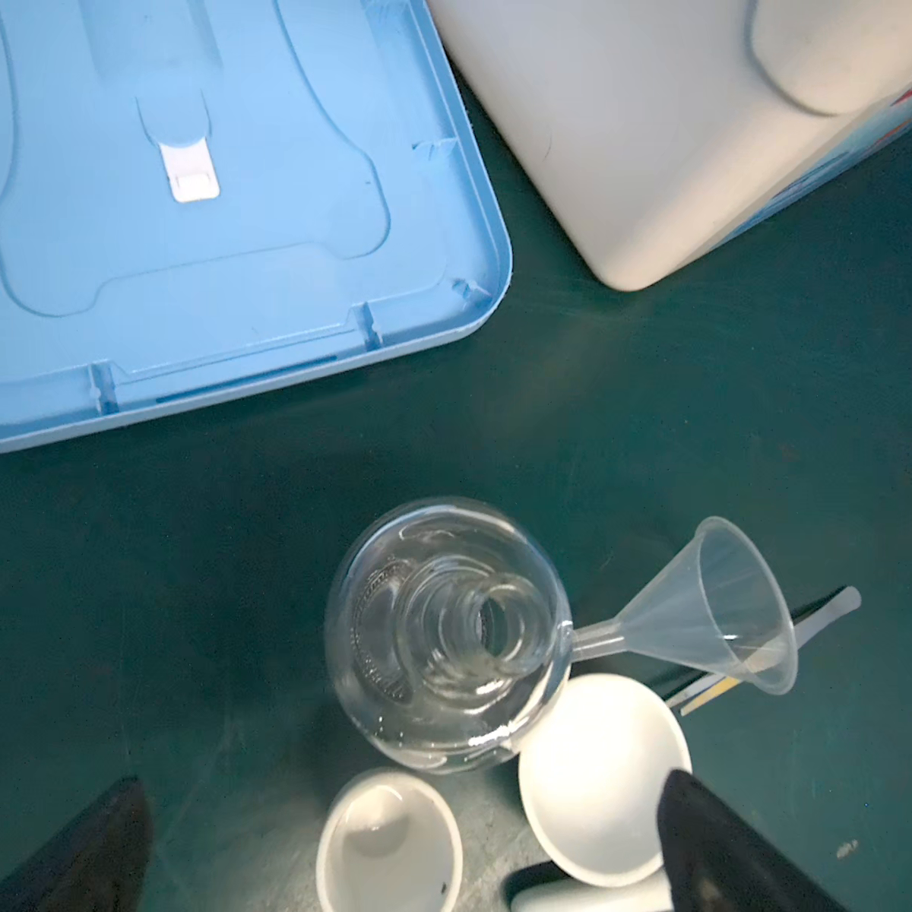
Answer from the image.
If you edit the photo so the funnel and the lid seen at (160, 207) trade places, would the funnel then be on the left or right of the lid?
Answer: left
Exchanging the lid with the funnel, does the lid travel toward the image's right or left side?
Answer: right
